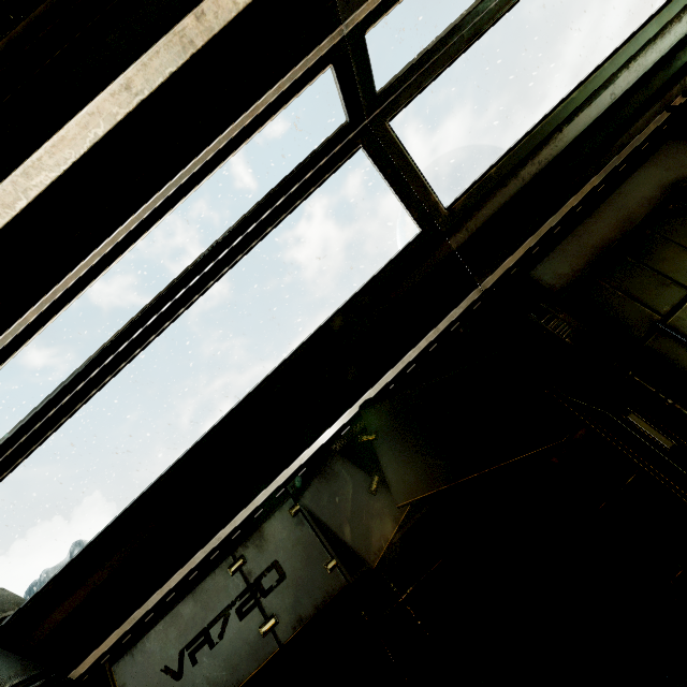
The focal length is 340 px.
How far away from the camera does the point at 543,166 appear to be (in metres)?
2.16

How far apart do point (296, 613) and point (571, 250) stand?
277 centimetres

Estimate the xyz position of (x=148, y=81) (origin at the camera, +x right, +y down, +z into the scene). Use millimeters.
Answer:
(-666, -897, 1174)

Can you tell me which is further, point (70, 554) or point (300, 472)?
point (70, 554)

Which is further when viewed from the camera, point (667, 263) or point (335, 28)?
point (667, 263)

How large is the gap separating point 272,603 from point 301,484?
0.67 m

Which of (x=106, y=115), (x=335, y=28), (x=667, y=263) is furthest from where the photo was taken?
(x=667, y=263)

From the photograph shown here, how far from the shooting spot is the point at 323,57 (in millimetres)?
1490

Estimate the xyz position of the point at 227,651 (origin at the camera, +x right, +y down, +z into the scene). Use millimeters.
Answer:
(-680, 1796, 2006)

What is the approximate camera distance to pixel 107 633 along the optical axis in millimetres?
2160

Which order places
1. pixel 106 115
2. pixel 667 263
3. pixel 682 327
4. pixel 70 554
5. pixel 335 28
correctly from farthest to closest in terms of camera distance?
pixel 70 554, pixel 667 263, pixel 682 327, pixel 335 28, pixel 106 115

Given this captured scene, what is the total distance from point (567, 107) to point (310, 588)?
3270 mm

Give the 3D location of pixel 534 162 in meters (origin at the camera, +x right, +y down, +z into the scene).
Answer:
(1.19, -1.13, 2.14)

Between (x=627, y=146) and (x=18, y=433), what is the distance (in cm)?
398

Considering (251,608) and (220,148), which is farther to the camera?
(251,608)

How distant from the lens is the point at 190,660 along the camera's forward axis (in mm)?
2045

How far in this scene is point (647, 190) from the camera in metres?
2.20

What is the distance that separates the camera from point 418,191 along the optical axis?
2.01 meters

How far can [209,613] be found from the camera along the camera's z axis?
2.10 m

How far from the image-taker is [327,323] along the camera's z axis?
2055 millimetres

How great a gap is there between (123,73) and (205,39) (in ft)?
1.00

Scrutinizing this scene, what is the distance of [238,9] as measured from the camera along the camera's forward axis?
1.20 metres

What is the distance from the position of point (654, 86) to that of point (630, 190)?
68 cm
